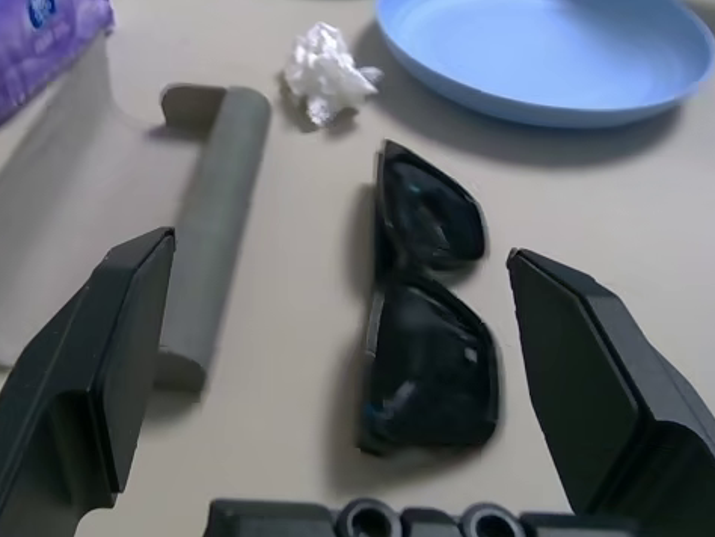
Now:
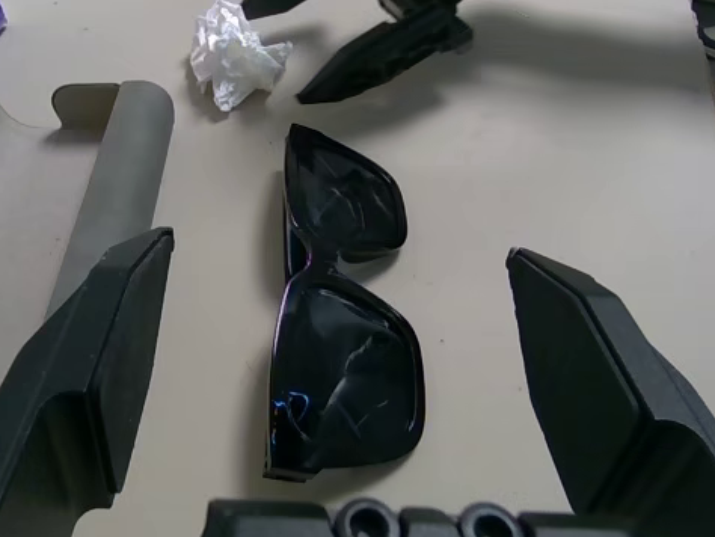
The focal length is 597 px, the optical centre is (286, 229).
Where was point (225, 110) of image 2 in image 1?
[316, 123]
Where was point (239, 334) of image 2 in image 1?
[326, 323]
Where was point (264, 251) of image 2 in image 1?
[350, 252]
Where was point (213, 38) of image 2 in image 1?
[312, 56]
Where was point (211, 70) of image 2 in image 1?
[308, 85]
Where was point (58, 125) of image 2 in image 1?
[162, 122]
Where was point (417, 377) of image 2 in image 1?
[494, 378]
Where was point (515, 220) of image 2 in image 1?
[586, 249]
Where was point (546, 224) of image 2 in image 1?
[616, 255]
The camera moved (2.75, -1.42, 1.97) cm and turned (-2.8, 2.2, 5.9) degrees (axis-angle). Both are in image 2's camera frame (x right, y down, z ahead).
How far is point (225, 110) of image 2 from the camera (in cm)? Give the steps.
In image 1: (316, 123)
Lens distortion: small
With the camera's turn undone = (316, 123) rotated by (2.8, -2.2, -5.9) degrees = (281, 91)
Shift in x = 281 - 225 = 56 px
Pixels from centre = 281 - 286 = -5 px
Depth = (focal length × move right - pixels from centre × move ahead) / shift = (597 × 2.75 - (-5) × 1.97) / 56 = (1641.75 - (-9.85)) / 56 = 1651.6 / 56 = 29.5 cm
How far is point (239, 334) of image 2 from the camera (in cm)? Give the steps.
In image 1: (326, 323)
Lens distortion: small
With the camera's turn undone = (326, 323) rotated by (2.8, -2.2, -5.9) degrees = (311, 290)
Shift in x = 311 - 239 = 72 px
Pixels from centre = 311 - 286 = 25 px
Depth = (focal length × move right - pixels from centre × move ahead) / shift = (597 × 2.75 - 25 × 1.97) / 72 = (1641.75 - 49.25) / 72 = 1592.5 / 72 = 22.1 cm
